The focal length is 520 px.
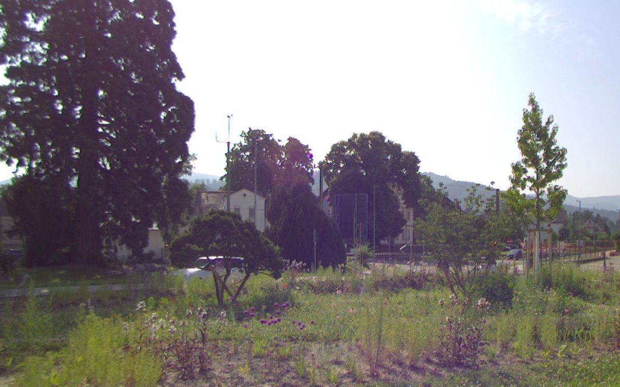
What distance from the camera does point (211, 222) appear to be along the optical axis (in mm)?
12091

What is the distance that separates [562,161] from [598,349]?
10852 millimetres

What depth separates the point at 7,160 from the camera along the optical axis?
33915 millimetres

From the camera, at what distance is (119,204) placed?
33.8m

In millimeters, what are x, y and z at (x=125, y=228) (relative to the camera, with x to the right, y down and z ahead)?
(-11993, 2269, 34765)

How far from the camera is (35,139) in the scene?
1379 inches

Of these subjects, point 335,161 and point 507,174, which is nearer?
point 507,174

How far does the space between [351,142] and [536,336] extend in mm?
71961

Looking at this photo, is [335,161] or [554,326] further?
[335,161]

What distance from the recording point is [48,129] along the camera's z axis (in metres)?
35.6

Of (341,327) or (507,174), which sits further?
(507,174)

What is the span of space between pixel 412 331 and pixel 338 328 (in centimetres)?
229

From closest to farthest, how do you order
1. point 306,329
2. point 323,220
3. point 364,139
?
point 306,329, point 323,220, point 364,139

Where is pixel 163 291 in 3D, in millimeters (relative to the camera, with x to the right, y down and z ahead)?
(-3684, 2398, 13156)

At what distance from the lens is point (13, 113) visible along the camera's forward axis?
107 ft

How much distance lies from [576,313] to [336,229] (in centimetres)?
3671

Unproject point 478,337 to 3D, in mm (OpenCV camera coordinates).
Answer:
(2565, 2104, 7544)

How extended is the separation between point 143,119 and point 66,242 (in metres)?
9.19

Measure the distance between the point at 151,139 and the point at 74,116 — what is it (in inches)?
214

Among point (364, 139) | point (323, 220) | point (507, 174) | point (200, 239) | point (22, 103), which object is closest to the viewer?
point (200, 239)

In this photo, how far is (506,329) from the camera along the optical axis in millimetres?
8223

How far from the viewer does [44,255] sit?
116 feet

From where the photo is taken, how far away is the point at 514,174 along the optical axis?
670 inches
